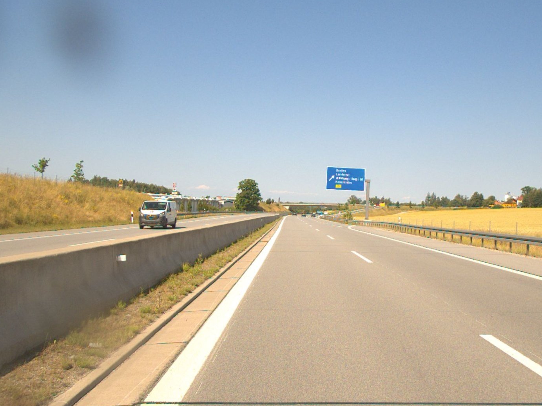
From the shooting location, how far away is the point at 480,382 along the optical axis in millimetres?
5741

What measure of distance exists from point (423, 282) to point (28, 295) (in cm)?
921

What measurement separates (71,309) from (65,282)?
1.21 feet

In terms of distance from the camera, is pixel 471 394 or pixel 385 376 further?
pixel 385 376

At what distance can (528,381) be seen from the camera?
5.65 meters

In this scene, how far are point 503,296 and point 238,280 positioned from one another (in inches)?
227

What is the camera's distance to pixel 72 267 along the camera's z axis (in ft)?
27.1

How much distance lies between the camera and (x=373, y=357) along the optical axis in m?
6.71

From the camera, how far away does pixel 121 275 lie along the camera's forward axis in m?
10.5

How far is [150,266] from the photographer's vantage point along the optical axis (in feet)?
40.9

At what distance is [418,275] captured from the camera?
15596 mm

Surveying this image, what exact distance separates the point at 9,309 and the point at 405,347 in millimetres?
4238

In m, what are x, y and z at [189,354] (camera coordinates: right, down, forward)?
(-0.87, 1.56, 6.88)

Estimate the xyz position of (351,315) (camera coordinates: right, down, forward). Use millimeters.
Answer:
(1202, 1602, 9399)

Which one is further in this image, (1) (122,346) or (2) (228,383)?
(1) (122,346)

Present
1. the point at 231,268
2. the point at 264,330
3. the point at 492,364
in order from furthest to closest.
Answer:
the point at 231,268 > the point at 264,330 > the point at 492,364

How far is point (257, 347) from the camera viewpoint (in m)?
7.20

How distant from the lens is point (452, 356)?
6693 millimetres

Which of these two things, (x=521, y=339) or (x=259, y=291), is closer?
(x=521, y=339)

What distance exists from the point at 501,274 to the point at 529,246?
9.79 meters

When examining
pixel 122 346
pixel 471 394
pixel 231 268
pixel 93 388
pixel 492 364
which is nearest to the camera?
pixel 471 394

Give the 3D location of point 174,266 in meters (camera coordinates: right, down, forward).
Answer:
(-2.16, 1.37, 14.47)

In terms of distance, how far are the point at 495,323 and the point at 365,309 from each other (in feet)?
6.91
